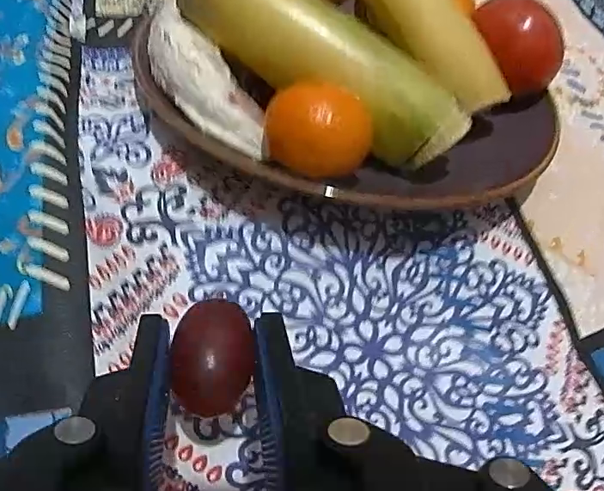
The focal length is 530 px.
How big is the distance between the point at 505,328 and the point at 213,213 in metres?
0.11

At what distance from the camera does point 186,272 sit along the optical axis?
0.17 metres

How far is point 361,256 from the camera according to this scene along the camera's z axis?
187mm

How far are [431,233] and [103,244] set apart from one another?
11.8cm

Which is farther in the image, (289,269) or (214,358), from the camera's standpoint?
(289,269)

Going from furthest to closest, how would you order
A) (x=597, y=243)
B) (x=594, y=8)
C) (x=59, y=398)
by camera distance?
1. (x=594, y=8)
2. (x=597, y=243)
3. (x=59, y=398)

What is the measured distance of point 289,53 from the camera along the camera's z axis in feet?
0.57

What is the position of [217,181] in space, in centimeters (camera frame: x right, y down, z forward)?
(-3.1, -2.3, 19.2)

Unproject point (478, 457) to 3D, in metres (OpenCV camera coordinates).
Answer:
(0.057, 0.067, 0.151)

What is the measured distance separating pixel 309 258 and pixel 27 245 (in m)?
0.09

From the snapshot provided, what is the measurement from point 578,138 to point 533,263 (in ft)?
0.34

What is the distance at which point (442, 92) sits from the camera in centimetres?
17.4

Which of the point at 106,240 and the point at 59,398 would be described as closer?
the point at 59,398

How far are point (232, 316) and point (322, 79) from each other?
9.3 cm

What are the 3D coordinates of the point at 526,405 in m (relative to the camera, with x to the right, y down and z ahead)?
(0.077, 0.054, 0.163)

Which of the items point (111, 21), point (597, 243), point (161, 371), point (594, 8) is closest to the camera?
point (161, 371)

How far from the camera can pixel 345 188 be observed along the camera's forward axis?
16.5 cm

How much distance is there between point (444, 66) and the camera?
194mm

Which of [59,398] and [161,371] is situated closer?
[161,371]

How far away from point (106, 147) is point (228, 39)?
0.06 metres

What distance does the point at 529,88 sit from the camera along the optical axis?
8.61 inches

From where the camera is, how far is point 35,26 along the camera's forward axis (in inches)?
8.24

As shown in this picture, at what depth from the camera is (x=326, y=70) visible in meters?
0.17
